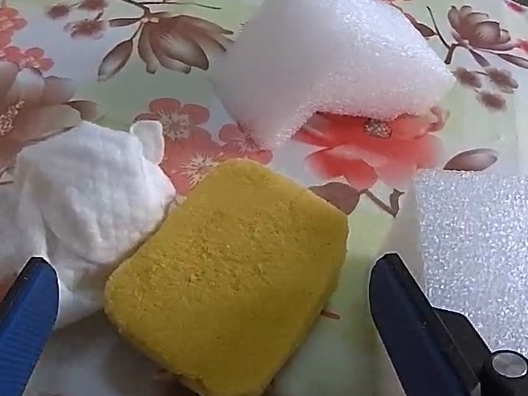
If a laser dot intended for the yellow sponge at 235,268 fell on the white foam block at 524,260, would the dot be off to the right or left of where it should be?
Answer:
right
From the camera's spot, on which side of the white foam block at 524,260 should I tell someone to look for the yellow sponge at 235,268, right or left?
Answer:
left
